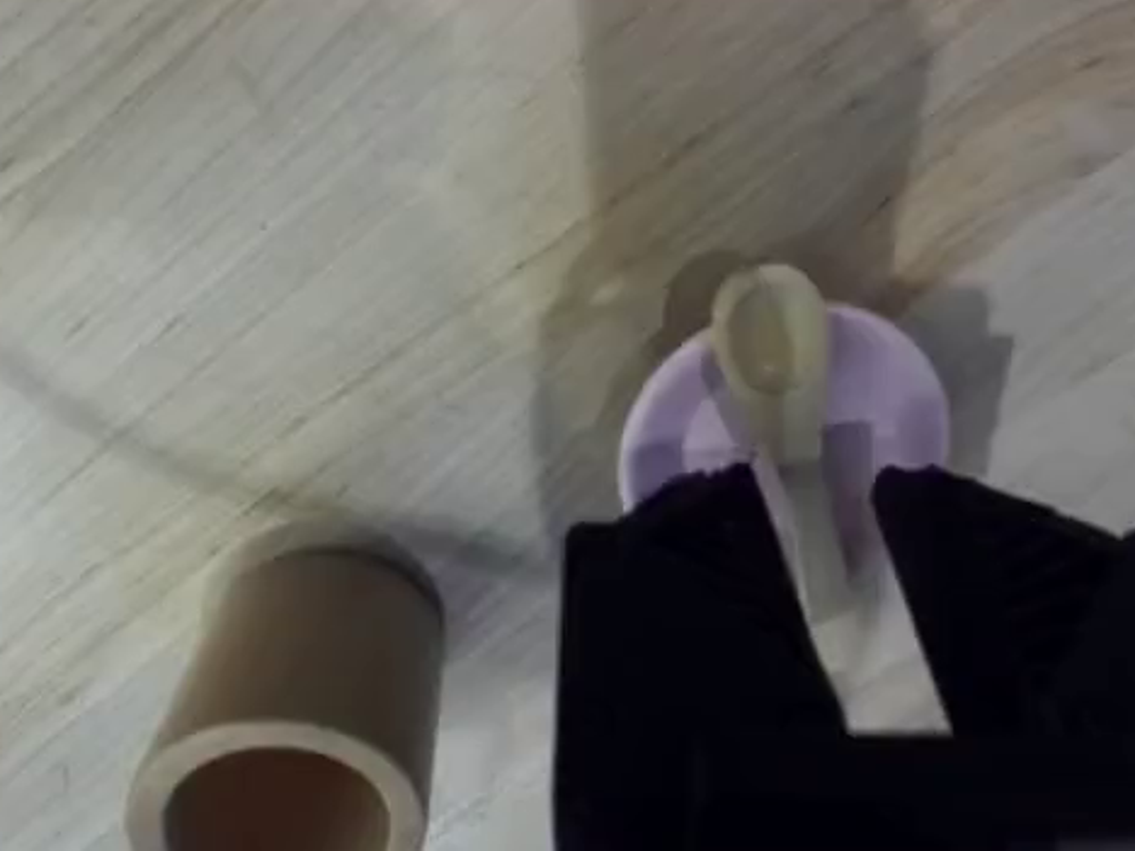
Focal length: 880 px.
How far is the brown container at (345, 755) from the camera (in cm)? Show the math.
Physical span ≈ 5.3 cm
Edges: (182, 683), (436, 706)
Span in pixels = √((436 - 182)² + (706 - 683)²) = 255 px
Depth = focal length × physical span / span in pixels = 880 × 5.3 / 255 = 18.3 cm
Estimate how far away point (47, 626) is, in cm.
21.5
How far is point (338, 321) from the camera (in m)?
0.192
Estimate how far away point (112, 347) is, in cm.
18.9
